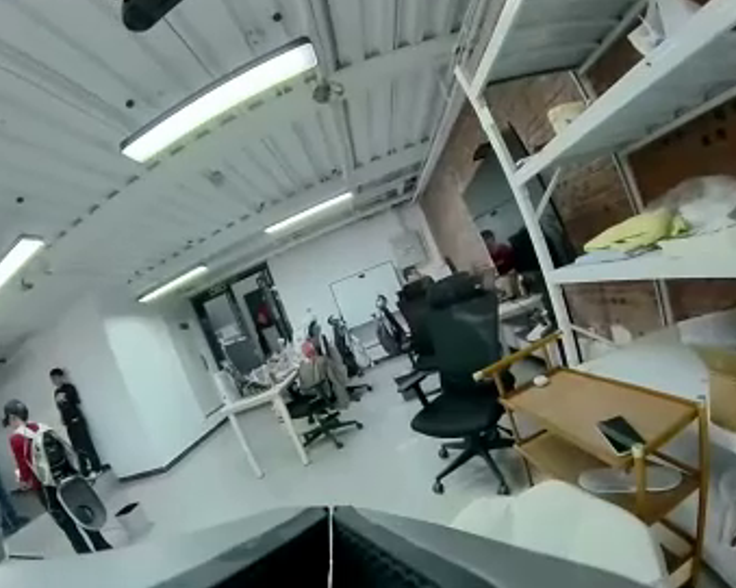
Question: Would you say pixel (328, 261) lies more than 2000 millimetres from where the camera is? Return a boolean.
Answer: True

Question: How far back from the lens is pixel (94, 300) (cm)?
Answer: 362.8 centimetres

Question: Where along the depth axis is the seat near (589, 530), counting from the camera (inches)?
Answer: 21.7 inches

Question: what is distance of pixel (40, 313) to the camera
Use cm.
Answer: 332.0 centimetres

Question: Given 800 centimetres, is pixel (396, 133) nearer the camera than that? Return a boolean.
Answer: True

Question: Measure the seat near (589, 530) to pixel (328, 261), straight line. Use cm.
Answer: 454.1 centimetres

